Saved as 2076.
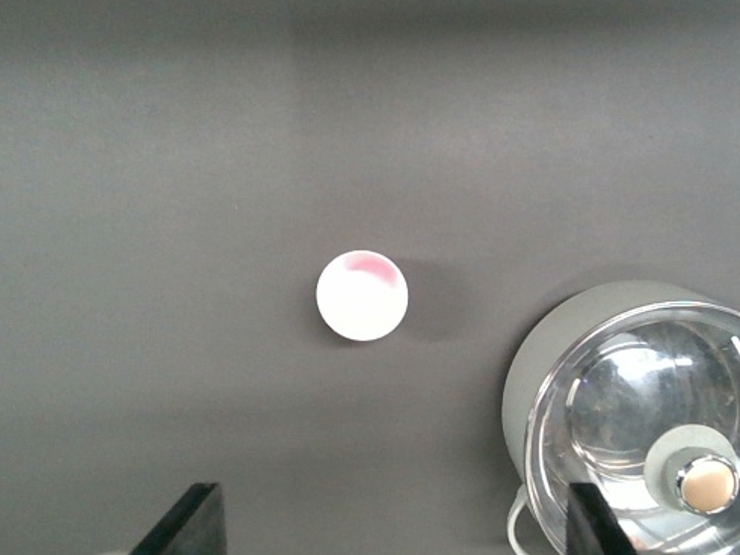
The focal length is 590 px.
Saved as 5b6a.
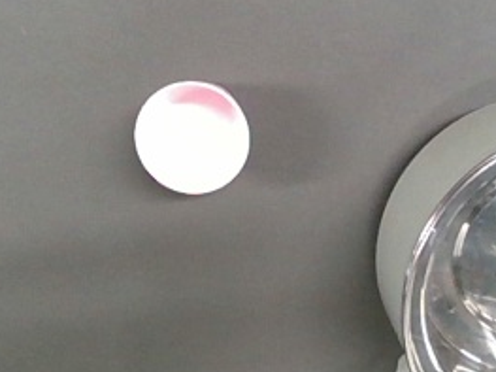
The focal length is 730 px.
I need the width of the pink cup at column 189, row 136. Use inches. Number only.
3.3
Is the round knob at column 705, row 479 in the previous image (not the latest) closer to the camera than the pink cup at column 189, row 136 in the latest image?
Yes.
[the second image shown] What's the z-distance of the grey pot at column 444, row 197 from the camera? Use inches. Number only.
18.2
